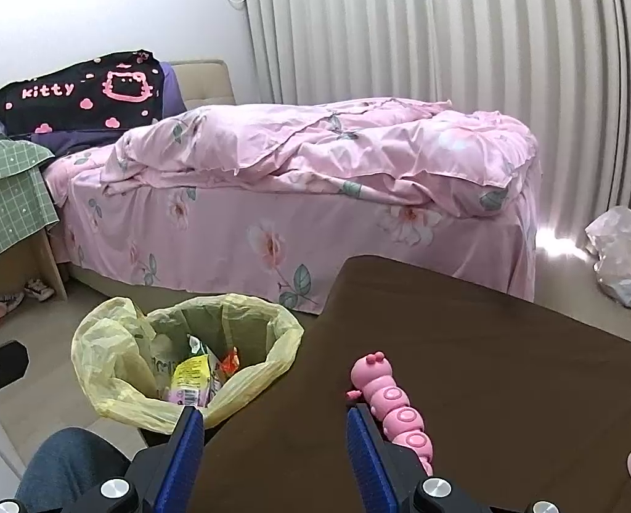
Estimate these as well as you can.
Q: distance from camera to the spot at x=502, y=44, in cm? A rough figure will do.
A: 181 cm.
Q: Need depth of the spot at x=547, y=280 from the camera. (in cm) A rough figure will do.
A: 164 cm.
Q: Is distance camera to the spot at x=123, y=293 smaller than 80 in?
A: Yes.
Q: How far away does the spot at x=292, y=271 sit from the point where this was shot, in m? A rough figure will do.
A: 0.80 m.
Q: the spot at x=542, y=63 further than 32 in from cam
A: Yes.
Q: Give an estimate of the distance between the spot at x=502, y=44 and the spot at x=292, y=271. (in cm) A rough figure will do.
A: 203 cm.
